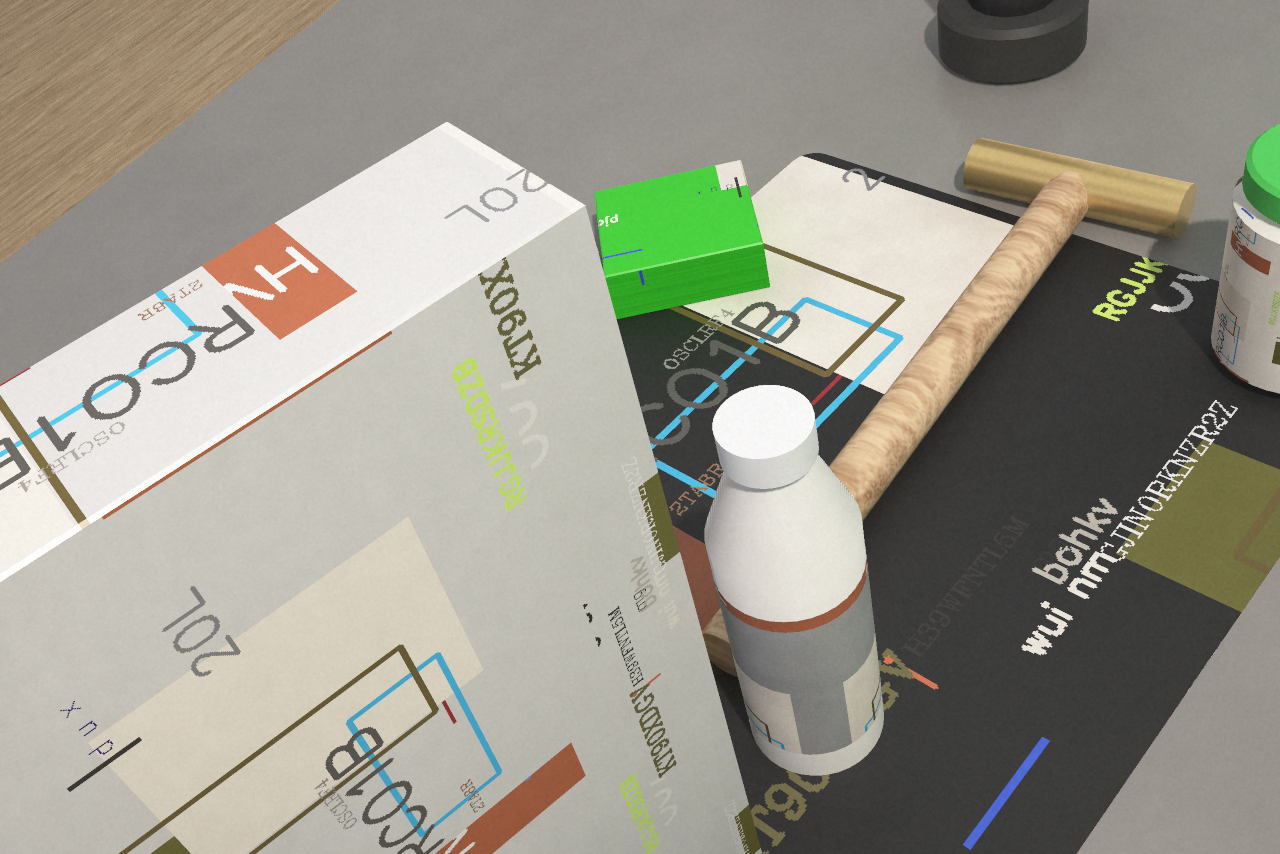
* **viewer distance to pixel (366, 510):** 26.6 centimetres
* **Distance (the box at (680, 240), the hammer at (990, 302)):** 15.9 centimetres
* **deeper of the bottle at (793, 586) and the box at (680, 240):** the box
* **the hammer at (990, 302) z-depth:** 60.0 centimetres
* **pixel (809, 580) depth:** 39.9 centimetres
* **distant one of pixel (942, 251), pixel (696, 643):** pixel (942, 251)
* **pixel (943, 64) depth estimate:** 78.6 centimetres
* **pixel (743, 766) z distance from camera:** 48.7 centimetres
